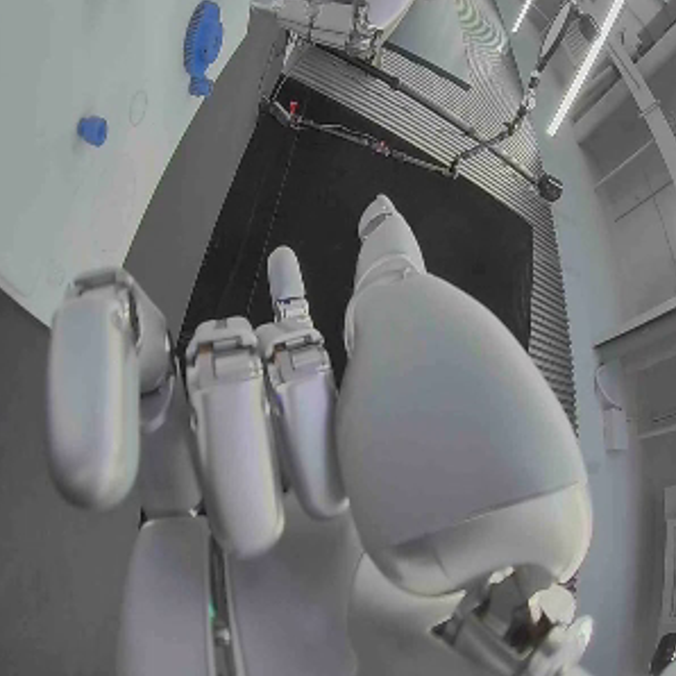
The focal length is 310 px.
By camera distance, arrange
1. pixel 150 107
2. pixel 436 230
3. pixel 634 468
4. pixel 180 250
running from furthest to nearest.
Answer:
1. pixel 634 468
2. pixel 436 230
3. pixel 180 250
4. pixel 150 107

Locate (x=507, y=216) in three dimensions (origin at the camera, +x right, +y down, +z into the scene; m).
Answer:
(0.764, -0.431, 1.203)

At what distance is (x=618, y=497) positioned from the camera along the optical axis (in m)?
1.421

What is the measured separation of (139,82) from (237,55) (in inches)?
10.95

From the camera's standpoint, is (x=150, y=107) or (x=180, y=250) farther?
(x=180, y=250)

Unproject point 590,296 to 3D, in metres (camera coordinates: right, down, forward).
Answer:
(1.832, -0.190, 1.738)

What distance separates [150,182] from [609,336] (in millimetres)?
2372

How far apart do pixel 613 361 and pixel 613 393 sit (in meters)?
0.187

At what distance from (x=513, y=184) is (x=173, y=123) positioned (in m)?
1.639

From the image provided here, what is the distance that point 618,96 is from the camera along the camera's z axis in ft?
6.017

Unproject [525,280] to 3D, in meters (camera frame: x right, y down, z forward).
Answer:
(0.824, -0.189, 1.180)

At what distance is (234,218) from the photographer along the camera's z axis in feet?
2.932

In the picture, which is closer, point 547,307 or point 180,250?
point 180,250

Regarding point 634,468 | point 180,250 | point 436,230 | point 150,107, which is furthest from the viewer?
point 634,468

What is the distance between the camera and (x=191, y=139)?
33.1 cm

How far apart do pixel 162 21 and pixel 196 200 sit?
11.21 inches

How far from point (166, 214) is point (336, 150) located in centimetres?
81.8

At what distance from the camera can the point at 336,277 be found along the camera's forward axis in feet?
3.089

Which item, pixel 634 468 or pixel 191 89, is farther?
pixel 634 468

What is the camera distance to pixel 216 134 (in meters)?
0.424

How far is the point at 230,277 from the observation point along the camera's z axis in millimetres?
875

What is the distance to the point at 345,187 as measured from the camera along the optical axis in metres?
0.998

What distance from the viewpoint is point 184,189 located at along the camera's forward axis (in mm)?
369
